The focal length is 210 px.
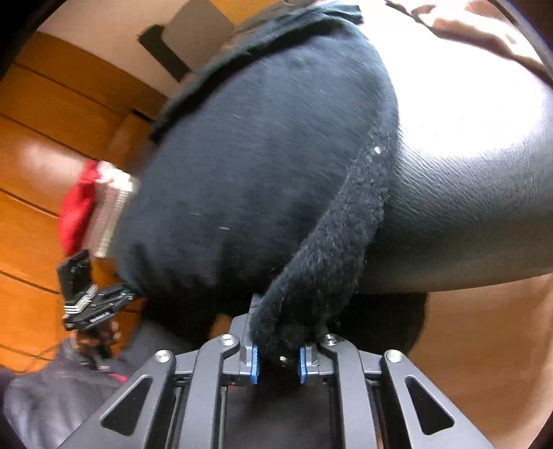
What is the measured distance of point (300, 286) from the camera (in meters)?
0.073

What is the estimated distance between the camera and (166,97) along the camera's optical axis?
112.9 centimetres

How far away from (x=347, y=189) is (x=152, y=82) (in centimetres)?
163.5

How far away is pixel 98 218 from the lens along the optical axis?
16.10 inches

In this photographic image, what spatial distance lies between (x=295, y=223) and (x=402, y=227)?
46 millimetres

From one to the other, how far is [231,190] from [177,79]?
1.313 metres

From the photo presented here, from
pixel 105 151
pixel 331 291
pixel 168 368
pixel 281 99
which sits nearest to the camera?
pixel 168 368

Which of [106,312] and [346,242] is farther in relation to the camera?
[106,312]

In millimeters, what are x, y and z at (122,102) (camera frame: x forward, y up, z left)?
(872, 874, 974)

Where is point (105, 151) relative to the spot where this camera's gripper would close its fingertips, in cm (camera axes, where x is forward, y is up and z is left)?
(72.1, 54.3, 97.8)

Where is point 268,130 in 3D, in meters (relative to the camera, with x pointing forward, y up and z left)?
(0.111, 0.063, 0.004)

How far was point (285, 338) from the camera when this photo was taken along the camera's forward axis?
7.9 centimetres

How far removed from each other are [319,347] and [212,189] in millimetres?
108

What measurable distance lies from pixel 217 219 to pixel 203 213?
0.015m

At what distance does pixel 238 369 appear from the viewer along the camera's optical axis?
6.3cm

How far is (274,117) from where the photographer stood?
0.363 ft

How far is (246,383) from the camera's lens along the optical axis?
6.2cm

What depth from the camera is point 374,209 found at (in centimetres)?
6.5

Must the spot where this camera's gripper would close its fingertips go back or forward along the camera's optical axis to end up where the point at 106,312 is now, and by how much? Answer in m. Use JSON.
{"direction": "forward", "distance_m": 0.121}

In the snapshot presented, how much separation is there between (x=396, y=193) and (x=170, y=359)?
4.20 inches

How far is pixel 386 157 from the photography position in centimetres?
6.6

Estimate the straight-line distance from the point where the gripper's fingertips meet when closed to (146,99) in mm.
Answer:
1579

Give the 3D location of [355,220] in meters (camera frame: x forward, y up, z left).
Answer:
(0.066, 0.006, -0.026)

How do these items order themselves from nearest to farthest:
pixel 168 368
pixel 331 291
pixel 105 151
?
pixel 168 368, pixel 331 291, pixel 105 151

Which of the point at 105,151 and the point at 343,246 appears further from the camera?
the point at 105,151

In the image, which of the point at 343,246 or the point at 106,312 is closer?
the point at 343,246

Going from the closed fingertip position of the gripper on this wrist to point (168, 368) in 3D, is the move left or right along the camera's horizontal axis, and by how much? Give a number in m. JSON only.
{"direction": "left", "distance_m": 0.036}
